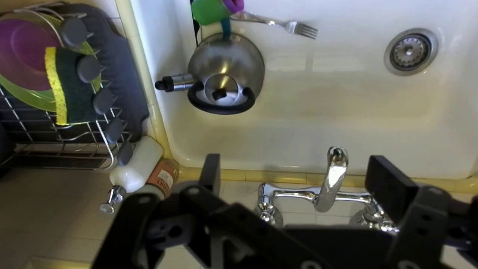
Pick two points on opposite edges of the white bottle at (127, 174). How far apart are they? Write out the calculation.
Actual size ≈ 6.5 cm
Edges: (118, 166), (141, 187)
Size in the image = √((141 - 118)² + (187 - 166)²) = 31 px
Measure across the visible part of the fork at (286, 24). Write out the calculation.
Actual size ≈ 19.8 cm
Edges: (235, 13), (317, 32)
Size in the image = √((317 - 235)² + (32 - 13)²) = 84 px
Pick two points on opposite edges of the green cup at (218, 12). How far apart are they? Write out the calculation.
Actual size ≈ 10.2 cm
Edges: (192, 12), (235, 12)
Size in the image = 235 - 192 = 43 px
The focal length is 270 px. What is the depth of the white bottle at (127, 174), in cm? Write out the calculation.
Depth = focal length · actual size / size in the image = 270 · 6.5 / 31 = 56.6 cm
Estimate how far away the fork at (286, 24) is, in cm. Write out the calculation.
Depth = focal length · actual size / size in the image = 270 · 19.8 / 84 = 63.6 cm
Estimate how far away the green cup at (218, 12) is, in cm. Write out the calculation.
Depth = focal length · actual size / size in the image = 270 · 10.2 / 43 = 64.0 cm
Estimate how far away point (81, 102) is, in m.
0.44
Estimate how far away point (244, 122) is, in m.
0.80
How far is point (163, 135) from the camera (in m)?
0.67
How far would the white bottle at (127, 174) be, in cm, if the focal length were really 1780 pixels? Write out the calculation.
Depth = focal length · actual size / size in the image = 1780 · 6.5 / 31 = 373.2 cm
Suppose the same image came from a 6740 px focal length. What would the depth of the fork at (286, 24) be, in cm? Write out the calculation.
Depth = focal length · actual size / size in the image = 6740 · 19.8 / 84 = 1588.7 cm
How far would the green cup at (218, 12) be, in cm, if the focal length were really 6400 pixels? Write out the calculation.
Depth = focal length · actual size / size in the image = 6400 · 10.2 / 43 = 1518.1 cm
